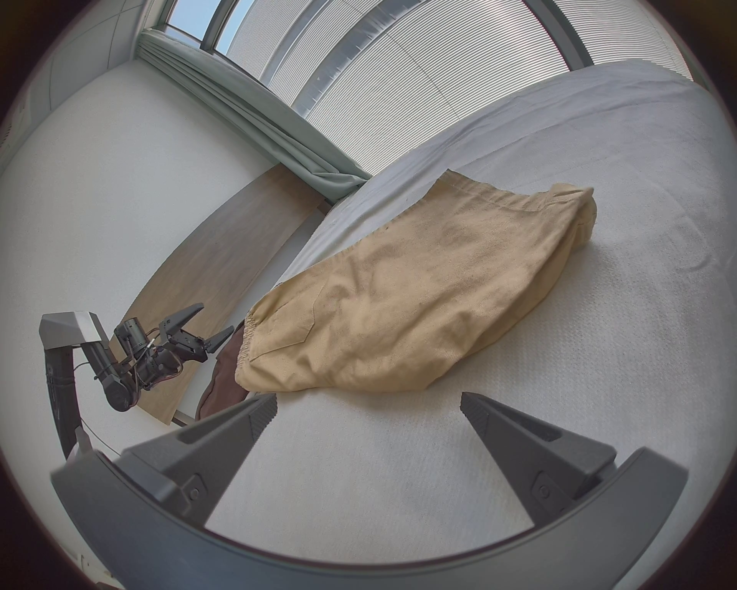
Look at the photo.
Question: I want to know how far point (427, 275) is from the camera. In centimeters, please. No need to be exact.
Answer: ~15 centimeters

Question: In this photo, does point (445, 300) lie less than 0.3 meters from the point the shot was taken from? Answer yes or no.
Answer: yes

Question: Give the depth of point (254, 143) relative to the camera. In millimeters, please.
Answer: ~961 millimeters

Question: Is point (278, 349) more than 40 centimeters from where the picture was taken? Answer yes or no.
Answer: no

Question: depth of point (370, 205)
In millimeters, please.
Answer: ~557 millimeters

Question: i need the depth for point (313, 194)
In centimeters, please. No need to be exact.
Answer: ~120 centimeters

